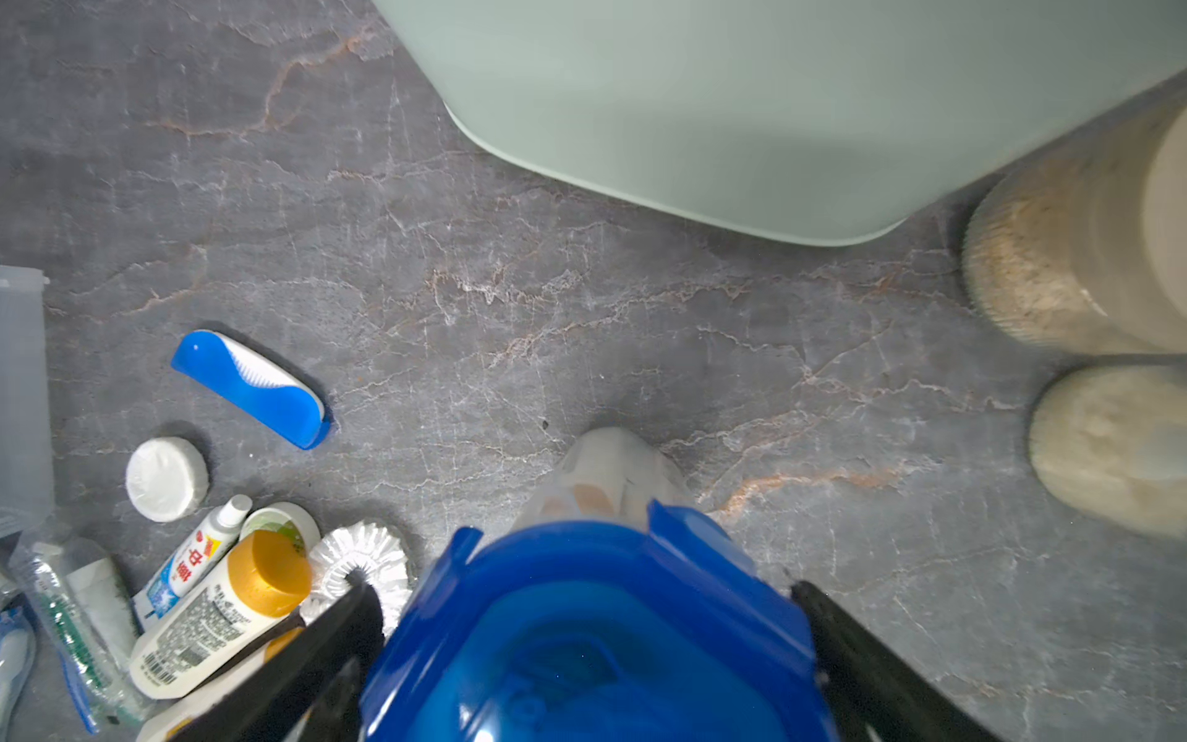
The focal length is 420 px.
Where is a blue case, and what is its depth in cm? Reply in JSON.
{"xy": [212, 359], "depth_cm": 23.5}
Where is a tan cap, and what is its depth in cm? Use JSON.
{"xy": [269, 573], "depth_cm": 20.6}
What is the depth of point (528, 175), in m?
0.218
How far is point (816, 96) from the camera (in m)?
0.100
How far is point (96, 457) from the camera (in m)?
0.256
